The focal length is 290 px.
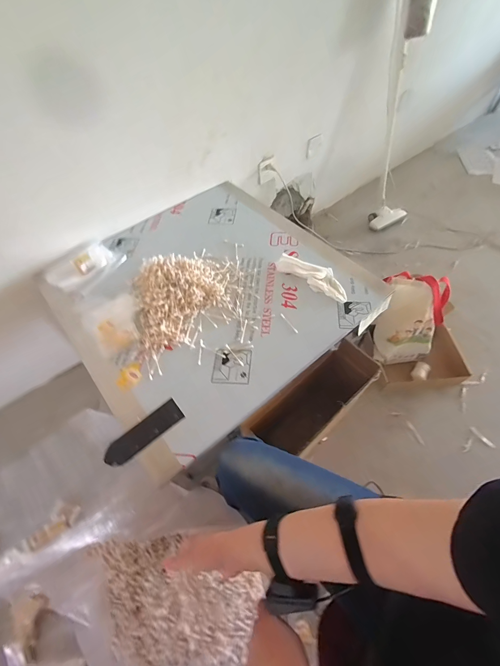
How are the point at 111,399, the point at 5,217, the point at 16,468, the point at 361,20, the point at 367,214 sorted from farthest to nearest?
the point at 367,214
the point at 361,20
the point at 16,468
the point at 5,217
the point at 111,399

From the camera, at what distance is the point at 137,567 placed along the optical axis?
72.5 centimetres

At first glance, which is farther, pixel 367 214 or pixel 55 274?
pixel 367 214

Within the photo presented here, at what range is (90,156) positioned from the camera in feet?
3.210

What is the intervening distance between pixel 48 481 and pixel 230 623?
74.2cm

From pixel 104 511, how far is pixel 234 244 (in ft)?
2.537

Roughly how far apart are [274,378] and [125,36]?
104.5cm

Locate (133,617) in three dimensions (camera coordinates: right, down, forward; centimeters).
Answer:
(-27.5, 67.4, 67.4)

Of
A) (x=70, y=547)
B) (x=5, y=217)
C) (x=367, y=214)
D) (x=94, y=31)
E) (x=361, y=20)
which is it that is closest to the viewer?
(x=70, y=547)

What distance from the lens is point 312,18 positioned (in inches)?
35.87

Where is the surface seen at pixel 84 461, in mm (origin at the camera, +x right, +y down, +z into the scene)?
(-575, 447, 1001)

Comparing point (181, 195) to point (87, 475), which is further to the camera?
point (181, 195)

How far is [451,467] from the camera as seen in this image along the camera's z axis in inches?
38.12

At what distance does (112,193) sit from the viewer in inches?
41.25

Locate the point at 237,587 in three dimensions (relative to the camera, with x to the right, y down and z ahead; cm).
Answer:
(-3.1, 62.5, 70.3)

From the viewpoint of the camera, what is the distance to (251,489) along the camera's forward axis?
51.8cm

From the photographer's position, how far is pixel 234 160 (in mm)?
1149

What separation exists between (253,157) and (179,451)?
1.142 m

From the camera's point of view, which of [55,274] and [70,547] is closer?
[70,547]

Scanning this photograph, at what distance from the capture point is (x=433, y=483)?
3.131 ft

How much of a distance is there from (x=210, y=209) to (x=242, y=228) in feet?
0.509

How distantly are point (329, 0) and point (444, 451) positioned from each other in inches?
57.40

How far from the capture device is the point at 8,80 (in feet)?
2.720
